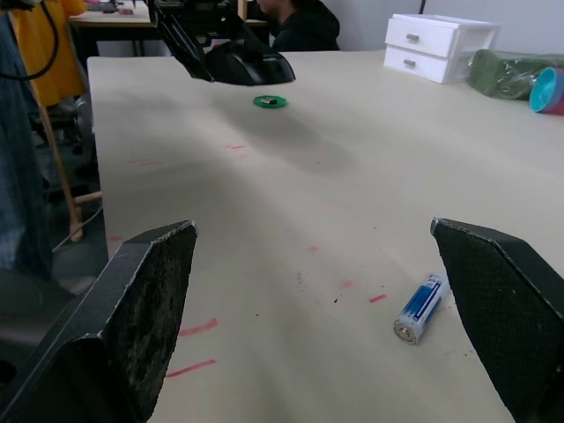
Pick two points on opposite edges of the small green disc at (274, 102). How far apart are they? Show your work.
Real span ≈ 4.7 cm
Edges: (254, 102), (286, 102)
Span in pixels = 286 - 254 = 32 px
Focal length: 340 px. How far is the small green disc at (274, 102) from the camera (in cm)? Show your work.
Distance from the camera = focal length × real span / span in pixels = 340 × 4.7 / 32 = 49.9 cm
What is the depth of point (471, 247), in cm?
8.2
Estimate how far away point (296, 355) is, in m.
0.159
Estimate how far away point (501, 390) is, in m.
0.071
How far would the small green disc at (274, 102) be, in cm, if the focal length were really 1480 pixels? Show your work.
Distance from the camera = focal length × real span / span in pixels = 1480 × 4.7 / 32 = 217.4 cm
